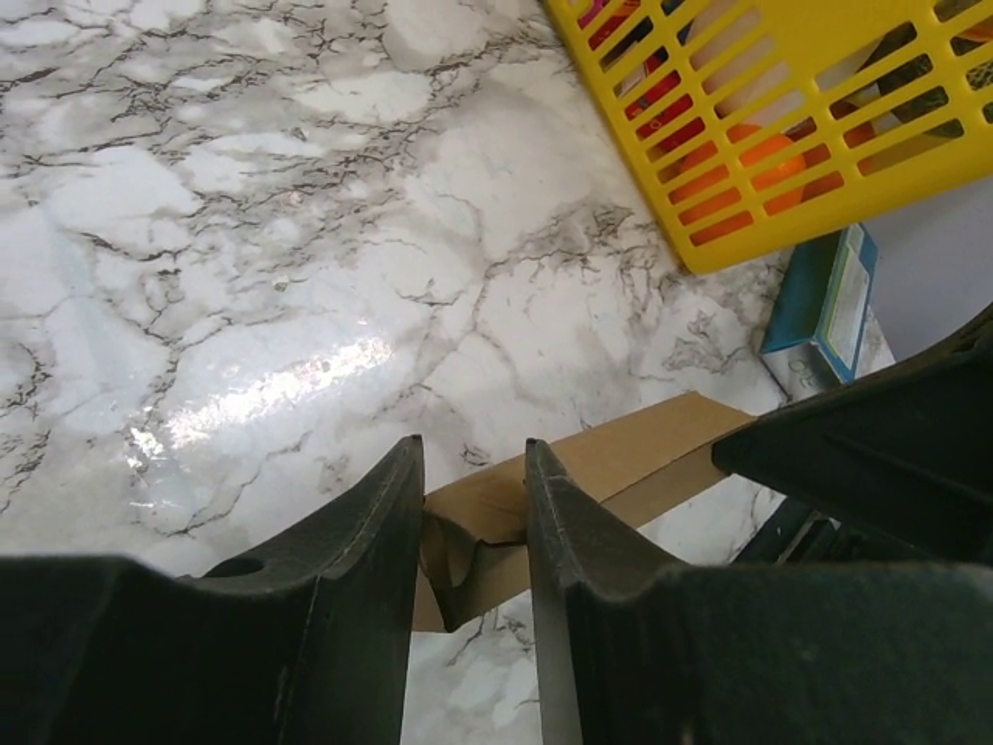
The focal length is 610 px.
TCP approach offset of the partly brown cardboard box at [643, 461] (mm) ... 16
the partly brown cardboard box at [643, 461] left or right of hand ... right
